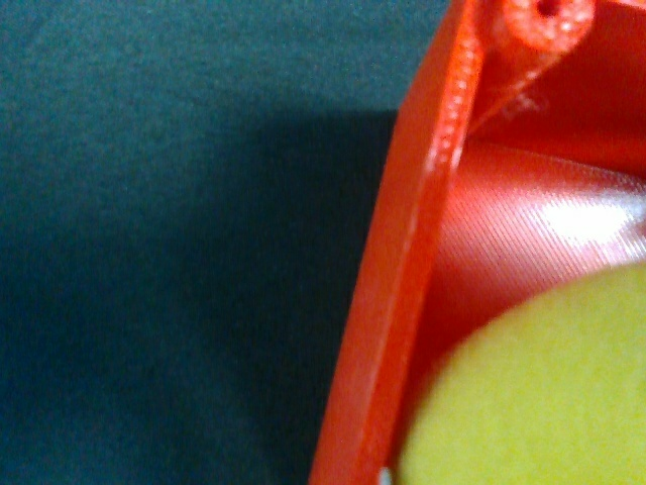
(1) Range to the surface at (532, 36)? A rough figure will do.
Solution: Depth: 6 centimetres.
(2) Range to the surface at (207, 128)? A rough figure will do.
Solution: Depth: 14 centimetres.
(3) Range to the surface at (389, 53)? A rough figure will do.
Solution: Depth: 14 centimetres.
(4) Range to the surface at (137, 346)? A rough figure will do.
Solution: Depth: 14 centimetres.
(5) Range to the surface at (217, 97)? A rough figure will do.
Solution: Depth: 14 centimetres.
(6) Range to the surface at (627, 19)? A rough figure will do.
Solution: Depth: 7 centimetres.
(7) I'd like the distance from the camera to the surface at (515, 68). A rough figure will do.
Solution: Maybe 6 centimetres.
